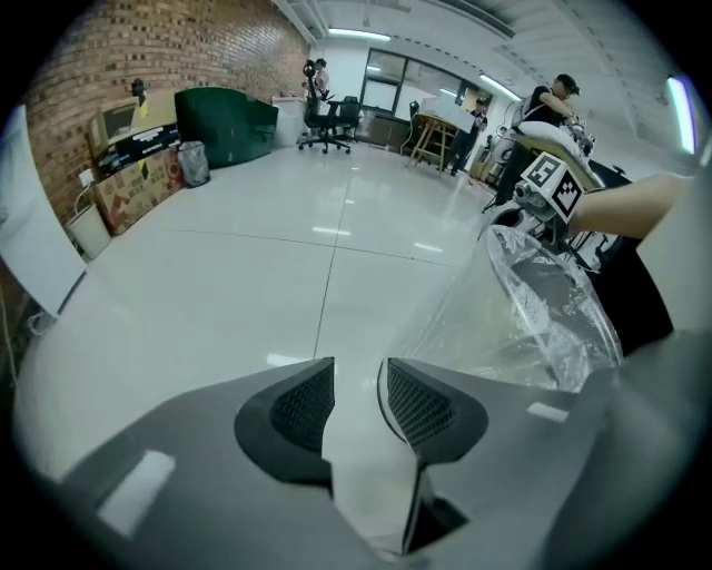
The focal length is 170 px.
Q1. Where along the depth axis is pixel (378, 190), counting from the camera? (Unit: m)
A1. The depth is 1.03m.

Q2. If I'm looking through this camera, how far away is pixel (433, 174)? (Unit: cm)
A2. It's about 207cm away.

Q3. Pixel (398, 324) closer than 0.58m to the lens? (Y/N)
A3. Y

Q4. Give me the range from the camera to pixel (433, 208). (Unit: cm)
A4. It's about 101cm away.

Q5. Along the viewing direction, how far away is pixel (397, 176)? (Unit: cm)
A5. Around 145cm.

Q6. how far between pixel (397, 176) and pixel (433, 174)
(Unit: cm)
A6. My estimate is 107cm.

